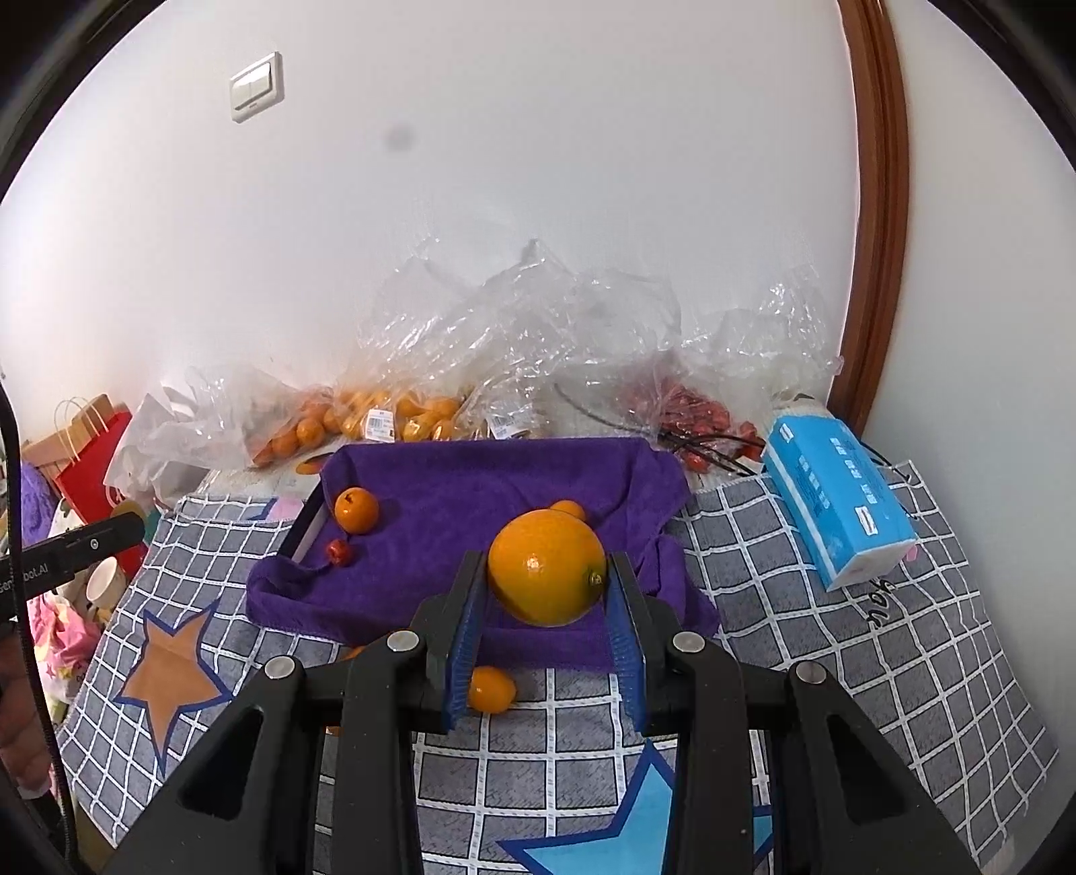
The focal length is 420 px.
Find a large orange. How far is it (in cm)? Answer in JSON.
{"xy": [547, 560], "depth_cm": 10.5}
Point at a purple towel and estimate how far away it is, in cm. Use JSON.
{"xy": [446, 499], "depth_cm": 39.0}
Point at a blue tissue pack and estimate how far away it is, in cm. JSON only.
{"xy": [853, 523], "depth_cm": 24.2}
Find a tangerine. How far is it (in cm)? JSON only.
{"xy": [356, 511], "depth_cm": 34.3}
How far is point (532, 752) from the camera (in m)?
0.21
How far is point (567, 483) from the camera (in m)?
0.39
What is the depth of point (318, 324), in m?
0.49
